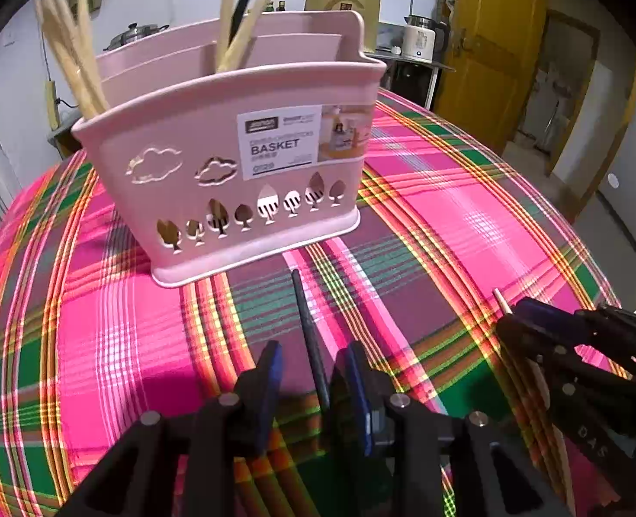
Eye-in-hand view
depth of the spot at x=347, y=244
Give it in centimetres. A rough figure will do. 17 centimetres
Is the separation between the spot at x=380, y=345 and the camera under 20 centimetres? yes
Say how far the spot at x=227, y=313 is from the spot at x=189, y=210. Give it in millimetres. 57 millimetres
